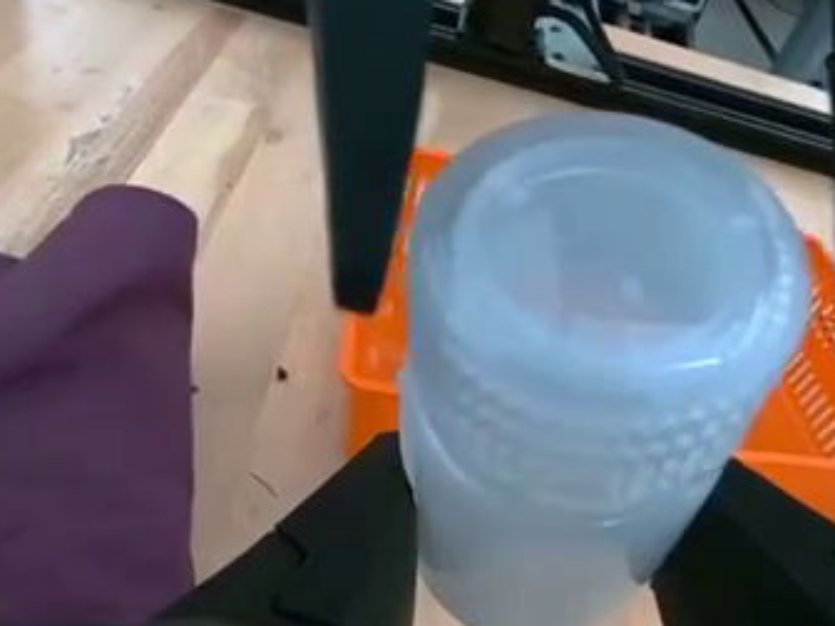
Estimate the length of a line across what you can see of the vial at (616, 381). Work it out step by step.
Physical size ≈ 3.1 cm
Edge pixels: (404, 368), (768, 391)
Apparent size = sqrt((768 - 404)^2 + (391 - 368)^2) = 365 px
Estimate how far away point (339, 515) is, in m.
0.077
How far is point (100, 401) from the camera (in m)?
0.206
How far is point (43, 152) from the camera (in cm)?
38.1
